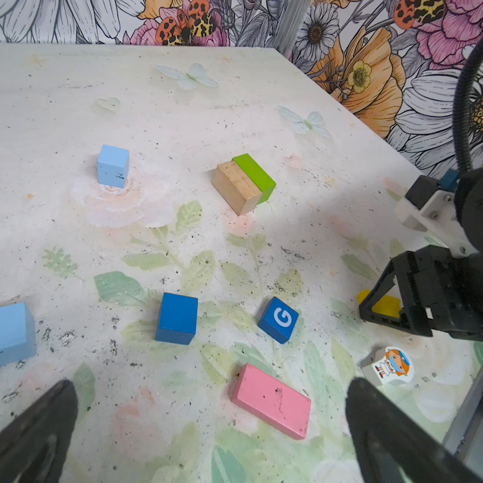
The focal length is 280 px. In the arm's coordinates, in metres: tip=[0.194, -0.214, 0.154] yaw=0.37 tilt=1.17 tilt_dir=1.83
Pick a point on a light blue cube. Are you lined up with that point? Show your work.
Light blue cube: pixel (4, 328)
Where the gripper would land if lowered vertically: (160, 445)
Gap right in the image: about -0.116 m
Gap up in the image: about 0.057 m
Image right, in the arm's axes = (cos(yaw), sin(yaw)) = (cos(0.37), sin(0.37)) = (0.932, 0.362)
Image up, in the arm's axes = (-sin(yaw), cos(yaw)) = (-0.362, 0.932)
Move = gap right * image right + gap up * image up = -0.116 * (0.932, 0.362) + 0.057 * (-0.362, 0.932) = (-0.129, 0.011) m
New position = tip + move = (0.194, -0.214) + (-0.129, 0.011) = (0.065, -0.203) m
Length of the move = sqrt((-0.129)^2 + 0.011^2) = 0.129 m
Lined up (within 0.02 m)? 0.129 >= 0.02, so no
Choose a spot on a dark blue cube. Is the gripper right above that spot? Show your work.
Dark blue cube: pixel (177, 306)
Where the gripper would land if lowered vertically: (160, 445)
Gap right in the image: about 0.000 m
Gap up in the image: about 0.086 m
Image right, in the arm's axes = (cos(yaw), sin(yaw)) = (cos(0.37), sin(0.37)) = (0.932, 0.362)
Image up, in the arm's axes = (-sin(yaw), cos(yaw)) = (-0.362, 0.932)
Move = gap right * image right + gap up * image up = 0.000 * (0.932, 0.362) + 0.086 * (-0.362, 0.932) = (-0.031, 0.080) m
New position = tip + move = (0.194, -0.214) + (-0.031, 0.080) = (0.163, -0.134) m
Length of the move = sqrt((-0.031)^2 + 0.080^2) = 0.086 m
Lined up (within 0.02 m)? 0.086 >= 0.02, so no
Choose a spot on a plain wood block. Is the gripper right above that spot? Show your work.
Plain wood block: pixel (232, 182)
Where the gripper would land if lowered vertically: (160, 445)
Gap right in the image: about 0.055 m
Gap up in the image: about 0.244 m
Image right, in the arm's axes = (cos(yaw), sin(yaw)) = (cos(0.37), sin(0.37)) = (0.932, 0.362)
Image up, in the arm's axes = (-sin(yaw), cos(yaw)) = (-0.362, 0.932)
Move = gap right * image right + gap up * image up = 0.055 * (0.932, 0.362) + 0.244 * (-0.362, 0.932) = (-0.037, 0.247) m
New position = tip + move = (0.194, -0.214) + (-0.037, 0.247) = (0.157, 0.033) m
Length of the move = sqrt((-0.037)^2 + 0.247^2) = 0.250 m
Lined up (within 0.02 m)? 0.250 >= 0.02, so no
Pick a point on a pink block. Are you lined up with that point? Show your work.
Pink block: pixel (262, 396)
Where the gripper would land if lowered vertically: (160, 445)
Gap right in the image: about 0.076 m
Gap up in the image: about 0.031 m
Image right, in the arm's axes = (cos(yaw), sin(yaw)) = (cos(0.37), sin(0.37)) = (0.932, 0.362)
Image up, in the arm's axes = (-sin(yaw), cos(yaw)) = (-0.362, 0.932)
Move = gap right * image right + gap up * image up = 0.076 * (0.932, 0.362) + 0.031 * (-0.362, 0.932) = (0.060, 0.056) m
New position = tip + move = (0.194, -0.214) + (0.060, 0.056) = (0.254, -0.158) m
Length of the move = sqrt(0.060^2 + 0.056^2) = 0.082 m
Lined up (within 0.02 m)? 0.082 >= 0.02, so no
